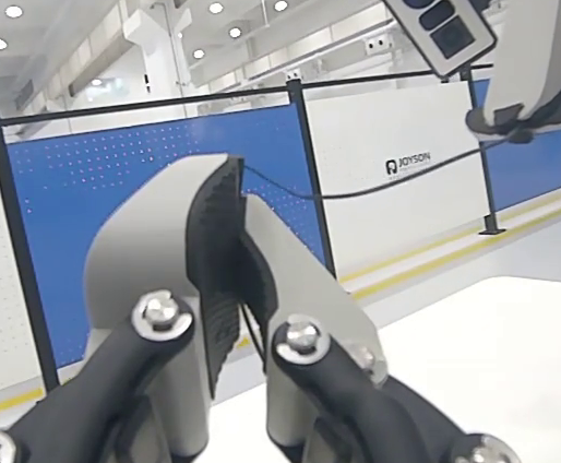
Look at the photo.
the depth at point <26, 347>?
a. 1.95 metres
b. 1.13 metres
a.

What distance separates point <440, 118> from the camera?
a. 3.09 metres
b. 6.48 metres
a.

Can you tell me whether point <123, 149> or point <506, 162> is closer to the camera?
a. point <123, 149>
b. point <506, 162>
a.

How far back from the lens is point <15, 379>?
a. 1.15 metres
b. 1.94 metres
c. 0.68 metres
b.

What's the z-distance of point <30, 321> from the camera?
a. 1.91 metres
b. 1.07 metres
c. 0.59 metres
a.

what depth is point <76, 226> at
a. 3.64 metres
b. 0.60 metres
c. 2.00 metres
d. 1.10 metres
c.

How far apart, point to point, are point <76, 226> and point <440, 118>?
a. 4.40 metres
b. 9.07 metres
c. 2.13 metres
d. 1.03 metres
c.

